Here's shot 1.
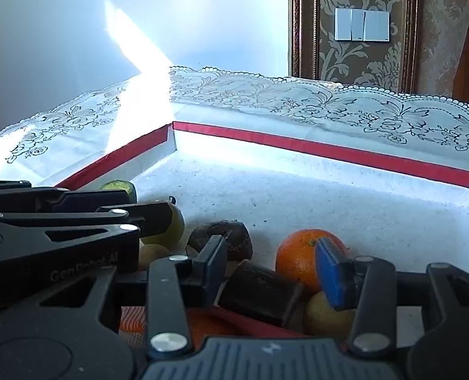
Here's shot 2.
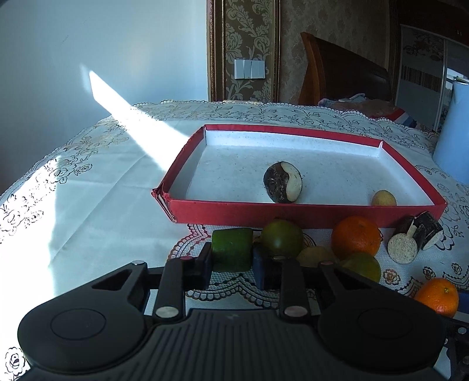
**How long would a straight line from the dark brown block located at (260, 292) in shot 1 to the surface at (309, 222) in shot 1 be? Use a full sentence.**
Measured point to point, the dark brown block located at (260, 292) in shot 1 and the surface at (309, 222) in shot 1 are 0.107 meters apart.

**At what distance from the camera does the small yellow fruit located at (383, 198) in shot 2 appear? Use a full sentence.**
The small yellow fruit located at (383, 198) in shot 2 lies at roughly 0.189 meters from the camera.

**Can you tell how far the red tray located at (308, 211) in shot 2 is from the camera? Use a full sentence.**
From the lens, the red tray located at (308, 211) in shot 2 is about 0.171 meters away.

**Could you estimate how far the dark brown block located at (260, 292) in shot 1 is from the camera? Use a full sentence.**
Along the camera's viewing axis, the dark brown block located at (260, 292) in shot 1 is 0.164 meters out.

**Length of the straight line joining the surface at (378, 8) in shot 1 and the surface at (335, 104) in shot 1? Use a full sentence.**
The surface at (335, 104) in shot 1 lies at a distance from the surface at (378, 8) in shot 1 of about 0.533 meters.

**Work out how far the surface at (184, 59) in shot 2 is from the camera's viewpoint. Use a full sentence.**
The camera is separated from the surface at (184, 59) in shot 2 by 0.728 meters.

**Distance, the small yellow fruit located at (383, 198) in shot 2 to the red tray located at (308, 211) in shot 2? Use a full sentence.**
The estimated distance from the red tray located at (308, 211) in shot 2 to the small yellow fruit located at (383, 198) in shot 2 is 0.099 meters.

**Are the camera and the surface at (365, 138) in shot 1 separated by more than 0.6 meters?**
No

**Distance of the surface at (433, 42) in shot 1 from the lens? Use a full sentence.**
Looking through the camera, the surface at (433, 42) in shot 1 is about 0.923 meters away.

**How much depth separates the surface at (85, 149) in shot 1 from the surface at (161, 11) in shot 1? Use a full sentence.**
Relative to the surface at (85, 149) in shot 1, the surface at (161, 11) in shot 1 is further back by 0.397 meters.

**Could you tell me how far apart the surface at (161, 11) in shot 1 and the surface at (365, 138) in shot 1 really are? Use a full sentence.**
The segment joining the surface at (161, 11) in shot 1 and the surface at (365, 138) in shot 1 has a length of 0.677 meters.

